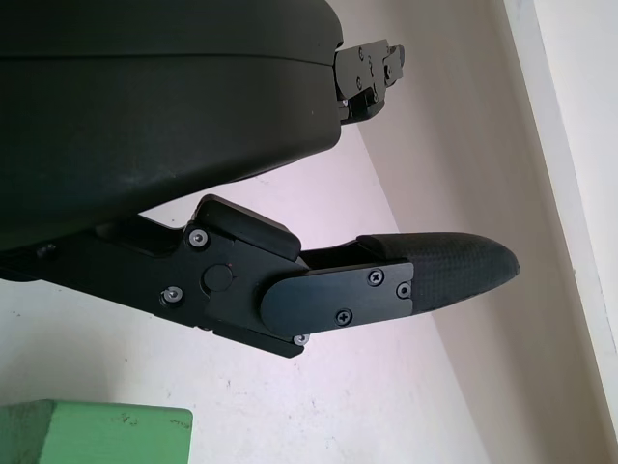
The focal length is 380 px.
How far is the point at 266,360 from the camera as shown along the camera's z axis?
0.243 meters
